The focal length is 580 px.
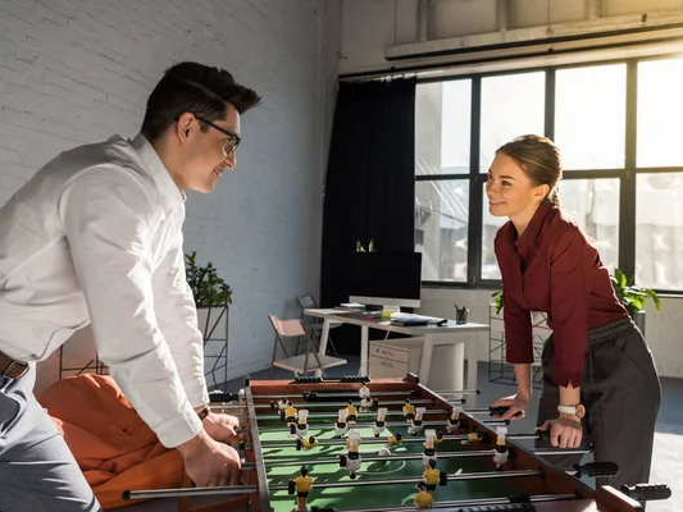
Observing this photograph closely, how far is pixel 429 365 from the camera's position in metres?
3.93

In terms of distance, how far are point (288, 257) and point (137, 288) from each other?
213 inches

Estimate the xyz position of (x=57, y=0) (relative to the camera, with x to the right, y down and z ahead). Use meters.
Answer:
(-1.76, -1.58, 3.57)

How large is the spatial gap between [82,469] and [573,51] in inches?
234

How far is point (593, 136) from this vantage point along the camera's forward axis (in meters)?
6.32

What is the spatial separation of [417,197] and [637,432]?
562 centimetres

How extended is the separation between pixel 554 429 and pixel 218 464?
0.86 meters

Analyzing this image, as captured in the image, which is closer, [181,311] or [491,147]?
[181,311]

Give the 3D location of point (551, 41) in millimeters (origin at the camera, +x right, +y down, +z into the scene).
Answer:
(2228, -2276, 6089)

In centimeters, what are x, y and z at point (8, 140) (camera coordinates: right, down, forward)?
(-190, -66, 330)

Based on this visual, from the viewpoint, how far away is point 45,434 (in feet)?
4.33

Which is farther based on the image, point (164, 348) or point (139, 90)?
point (139, 90)

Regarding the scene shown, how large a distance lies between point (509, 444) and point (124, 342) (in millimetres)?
929

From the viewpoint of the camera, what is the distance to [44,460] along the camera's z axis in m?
1.30

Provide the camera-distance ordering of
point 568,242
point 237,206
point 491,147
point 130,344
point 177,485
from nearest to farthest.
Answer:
point 130,344 < point 568,242 < point 177,485 < point 237,206 < point 491,147

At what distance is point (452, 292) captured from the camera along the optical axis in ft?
22.1

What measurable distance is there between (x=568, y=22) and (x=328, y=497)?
6186mm

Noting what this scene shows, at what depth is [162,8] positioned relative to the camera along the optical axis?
4512 mm

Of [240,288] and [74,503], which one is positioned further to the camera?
[240,288]

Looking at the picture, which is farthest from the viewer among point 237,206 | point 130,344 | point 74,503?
point 237,206

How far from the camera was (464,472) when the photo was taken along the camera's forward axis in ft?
4.54

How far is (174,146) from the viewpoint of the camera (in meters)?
1.37

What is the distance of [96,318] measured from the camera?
1.04 m
